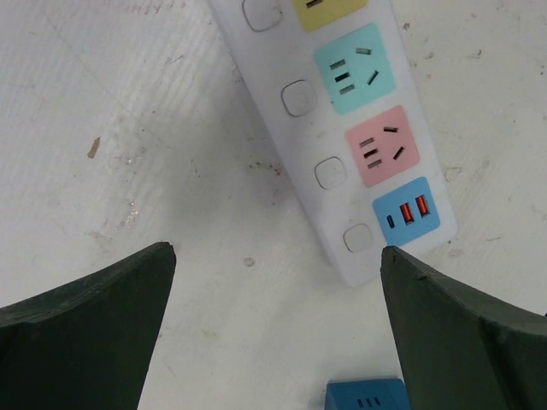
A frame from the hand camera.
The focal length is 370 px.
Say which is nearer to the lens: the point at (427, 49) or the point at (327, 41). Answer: The point at (327, 41)
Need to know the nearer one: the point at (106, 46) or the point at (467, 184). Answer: The point at (106, 46)
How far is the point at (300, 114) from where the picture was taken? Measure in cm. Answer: 18.1 centimeters
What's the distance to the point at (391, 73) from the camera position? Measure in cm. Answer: 18.1 centimeters
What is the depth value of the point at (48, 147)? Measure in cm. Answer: 19.9 centimeters
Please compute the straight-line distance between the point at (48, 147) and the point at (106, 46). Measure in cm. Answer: 6.1 centimeters
